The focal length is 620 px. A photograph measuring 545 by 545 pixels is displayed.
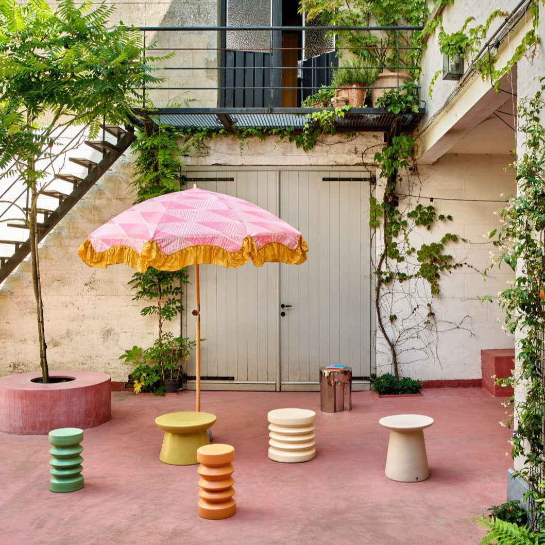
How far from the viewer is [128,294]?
8484 mm

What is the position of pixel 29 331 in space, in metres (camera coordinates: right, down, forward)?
(-3.30, 0.80, 8.45)

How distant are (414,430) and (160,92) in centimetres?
603

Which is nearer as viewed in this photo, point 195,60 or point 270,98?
point 270,98

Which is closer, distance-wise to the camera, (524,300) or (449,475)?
(524,300)

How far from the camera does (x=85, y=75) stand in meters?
6.70

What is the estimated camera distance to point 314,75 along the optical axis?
9.56 metres

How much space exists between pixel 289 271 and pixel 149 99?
3.08 m

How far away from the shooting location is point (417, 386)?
8.15 m

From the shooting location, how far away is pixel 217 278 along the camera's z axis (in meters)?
8.48

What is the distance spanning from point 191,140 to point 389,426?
511cm

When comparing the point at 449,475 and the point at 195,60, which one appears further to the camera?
the point at 195,60

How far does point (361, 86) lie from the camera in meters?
8.02

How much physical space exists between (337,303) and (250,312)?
3.89 feet

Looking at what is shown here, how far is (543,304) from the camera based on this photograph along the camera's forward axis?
3684 millimetres

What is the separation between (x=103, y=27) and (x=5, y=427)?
4447mm

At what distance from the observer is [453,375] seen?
8.36 metres

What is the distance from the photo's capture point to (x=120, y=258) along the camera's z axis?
17.6 feet

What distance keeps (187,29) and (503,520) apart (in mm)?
6313

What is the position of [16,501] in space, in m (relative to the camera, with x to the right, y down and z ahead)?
(-1.88, 1.68, 4.55)

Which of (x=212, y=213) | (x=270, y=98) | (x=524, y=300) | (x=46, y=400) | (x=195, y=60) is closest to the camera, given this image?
(x=524, y=300)

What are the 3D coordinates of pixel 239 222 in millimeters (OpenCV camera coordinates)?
(-274, -416, 5199)

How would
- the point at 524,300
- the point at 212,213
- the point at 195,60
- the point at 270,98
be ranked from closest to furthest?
the point at 524,300 < the point at 212,213 < the point at 270,98 < the point at 195,60
